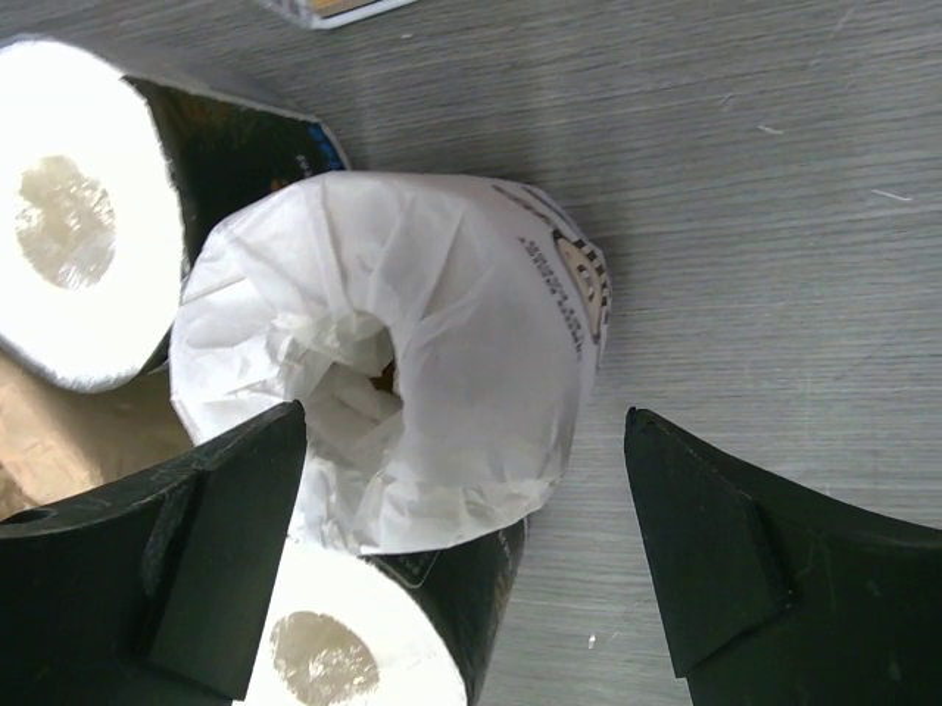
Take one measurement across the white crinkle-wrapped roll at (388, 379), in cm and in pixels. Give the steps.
Real size ≈ 9.4 cm
Edges: (382, 552), (396, 174)
Size in pixels = √((396 − 382)² + (552 − 174)²) = 378 px
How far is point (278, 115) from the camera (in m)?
0.210
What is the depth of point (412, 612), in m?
0.164
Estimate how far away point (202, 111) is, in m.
0.168
